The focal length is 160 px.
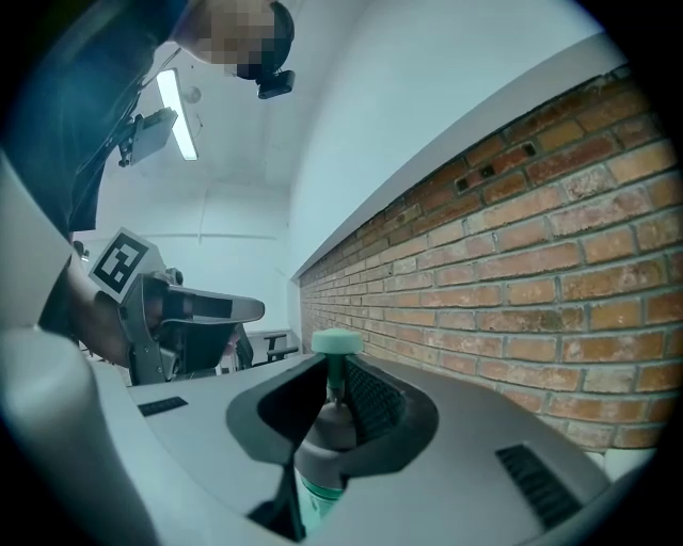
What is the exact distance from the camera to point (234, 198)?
88.06 inches

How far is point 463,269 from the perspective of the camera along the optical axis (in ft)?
1.128

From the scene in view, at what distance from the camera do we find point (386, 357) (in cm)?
60.0

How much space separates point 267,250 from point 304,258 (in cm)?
133.5

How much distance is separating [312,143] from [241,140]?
117.2 centimetres

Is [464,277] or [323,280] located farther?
[323,280]

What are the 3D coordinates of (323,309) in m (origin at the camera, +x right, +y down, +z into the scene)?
(-0.114, 0.276, 1.339)

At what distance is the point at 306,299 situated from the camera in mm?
1932

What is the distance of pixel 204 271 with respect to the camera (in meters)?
1.947

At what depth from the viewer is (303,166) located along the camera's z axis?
1553 millimetres

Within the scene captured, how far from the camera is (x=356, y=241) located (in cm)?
83.5

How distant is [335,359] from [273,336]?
1738 millimetres

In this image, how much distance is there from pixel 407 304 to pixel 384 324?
15.1 centimetres

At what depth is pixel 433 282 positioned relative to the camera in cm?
42.8

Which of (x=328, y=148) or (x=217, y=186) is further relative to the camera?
(x=217, y=186)

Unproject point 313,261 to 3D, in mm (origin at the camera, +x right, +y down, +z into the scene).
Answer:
(-207, -131, 1360)

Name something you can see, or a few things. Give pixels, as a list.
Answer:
- pale teal spray bottle (317,499)

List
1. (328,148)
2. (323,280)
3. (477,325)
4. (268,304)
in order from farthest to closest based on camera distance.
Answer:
1. (268,304)
2. (323,280)
3. (328,148)
4. (477,325)
